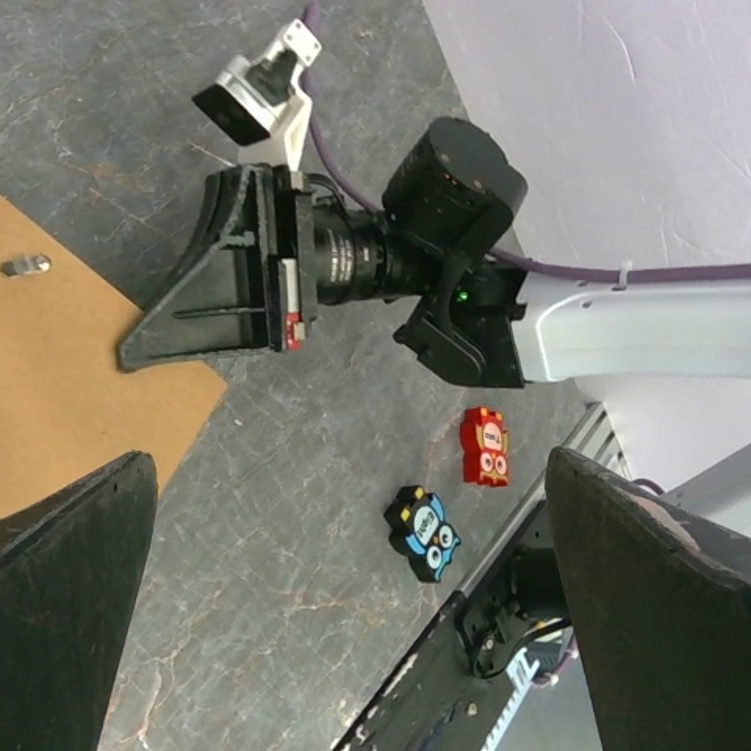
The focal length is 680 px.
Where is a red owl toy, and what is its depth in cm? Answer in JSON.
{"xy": [481, 429], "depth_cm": 62.5}
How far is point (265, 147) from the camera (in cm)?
37.8
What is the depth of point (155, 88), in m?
0.453
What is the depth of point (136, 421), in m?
0.347
